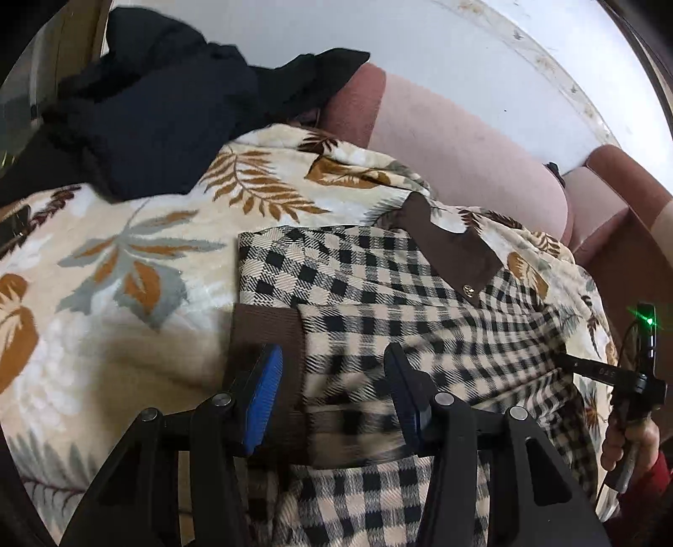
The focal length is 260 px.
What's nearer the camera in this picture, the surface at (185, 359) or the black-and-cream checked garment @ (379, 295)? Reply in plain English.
Of the black-and-cream checked garment @ (379, 295) and the surface at (185, 359), the one nearer the lens is the surface at (185, 359).
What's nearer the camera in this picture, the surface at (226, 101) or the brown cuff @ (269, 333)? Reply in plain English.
Of the brown cuff @ (269, 333) and the surface at (226, 101), the one nearer the lens is the brown cuff @ (269, 333).
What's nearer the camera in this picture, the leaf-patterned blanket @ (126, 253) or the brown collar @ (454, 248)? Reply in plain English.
Of the brown collar @ (454, 248) and the leaf-patterned blanket @ (126, 253), the one nearer the lens is the leaf-patterned blanket.
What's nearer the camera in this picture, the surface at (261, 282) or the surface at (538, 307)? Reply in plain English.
Of the surface at (538, 307) and the surface at (261, 282), the one nearer the lens is the surface at (261, 282).
